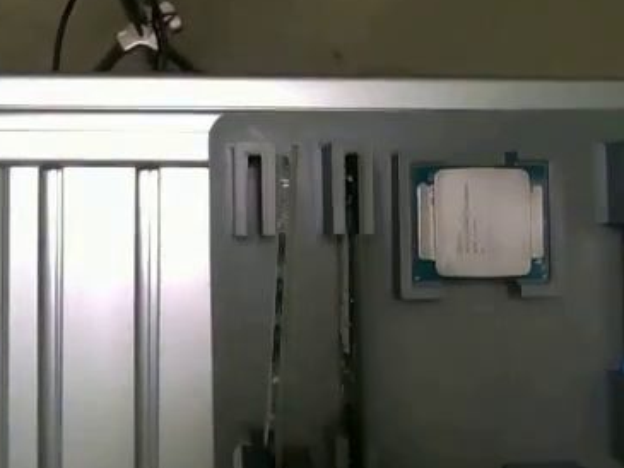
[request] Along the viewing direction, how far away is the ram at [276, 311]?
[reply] About 26.9cm.
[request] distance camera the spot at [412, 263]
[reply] About 26.8cm.
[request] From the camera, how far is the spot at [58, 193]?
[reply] About 26.6cm.
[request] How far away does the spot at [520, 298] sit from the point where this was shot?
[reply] About 28.5cm.
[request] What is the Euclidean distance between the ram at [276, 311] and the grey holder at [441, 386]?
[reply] About 7.3cm.
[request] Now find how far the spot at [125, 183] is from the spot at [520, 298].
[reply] About 16.7cm.
